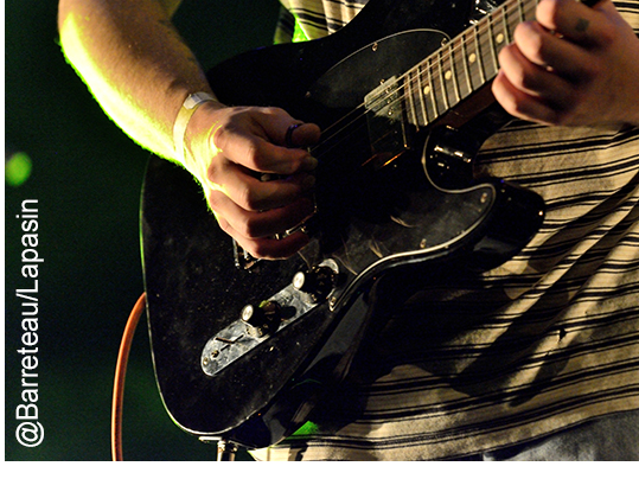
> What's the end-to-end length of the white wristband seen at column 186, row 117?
About 6.1cm.
